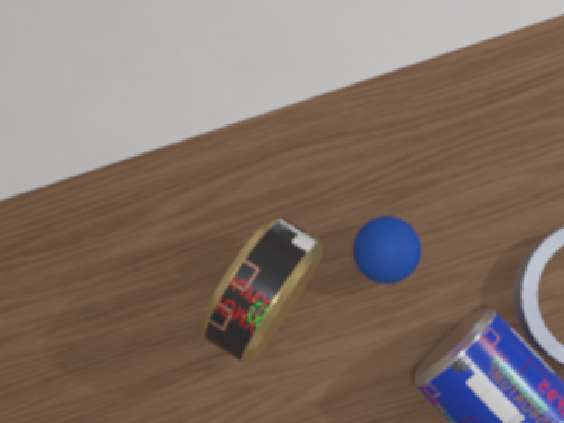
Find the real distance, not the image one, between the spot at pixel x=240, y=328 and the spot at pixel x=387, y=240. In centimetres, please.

10.3

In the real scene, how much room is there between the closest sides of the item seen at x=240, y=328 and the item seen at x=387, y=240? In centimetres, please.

2.0

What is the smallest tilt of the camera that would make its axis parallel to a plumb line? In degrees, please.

10

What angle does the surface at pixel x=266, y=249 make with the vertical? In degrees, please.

60

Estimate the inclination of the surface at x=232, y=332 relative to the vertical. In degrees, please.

50

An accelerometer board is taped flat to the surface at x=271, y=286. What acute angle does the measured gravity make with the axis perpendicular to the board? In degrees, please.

8

